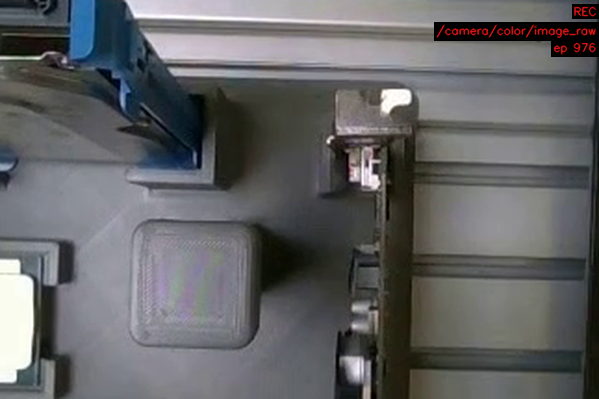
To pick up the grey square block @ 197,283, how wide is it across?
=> 2.9 cm.
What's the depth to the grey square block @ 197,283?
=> 16.5 cm.
